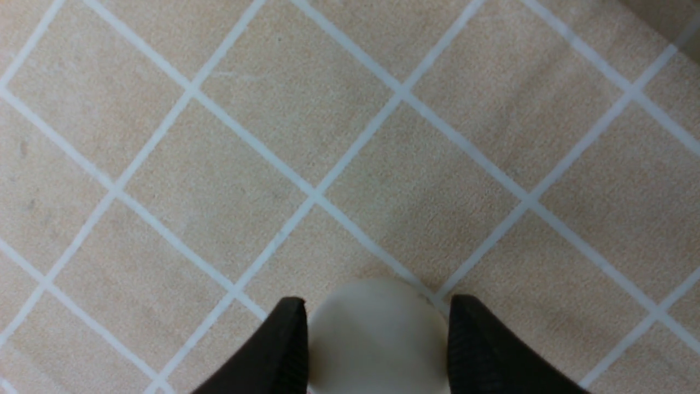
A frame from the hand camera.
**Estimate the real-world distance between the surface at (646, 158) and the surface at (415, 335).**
Close to 0.080 m.

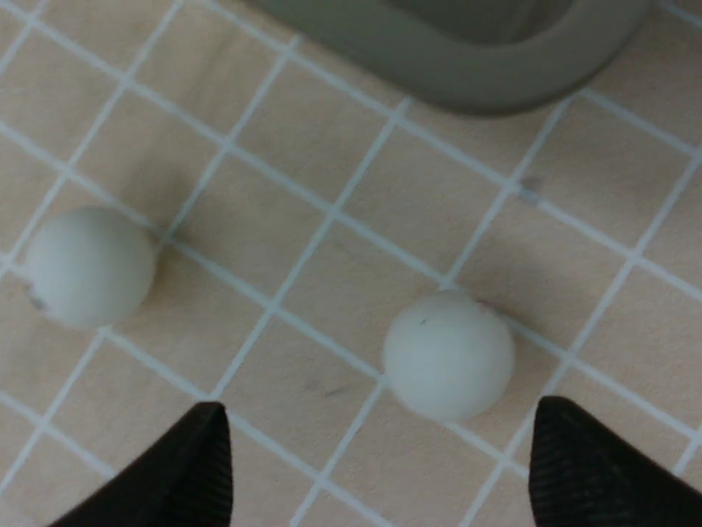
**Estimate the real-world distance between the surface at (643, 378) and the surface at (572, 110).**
Close to 0.094 m.

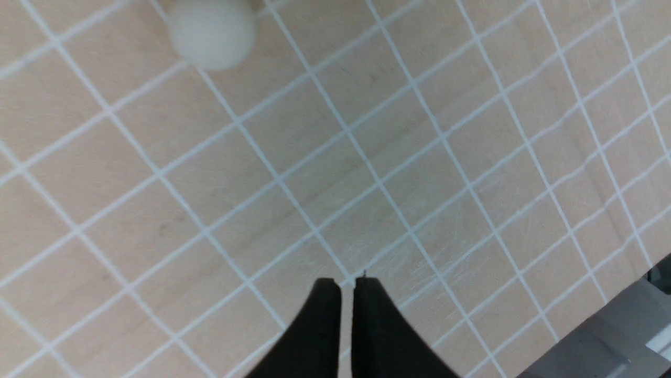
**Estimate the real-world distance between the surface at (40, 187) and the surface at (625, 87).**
Close to 0.358 m.

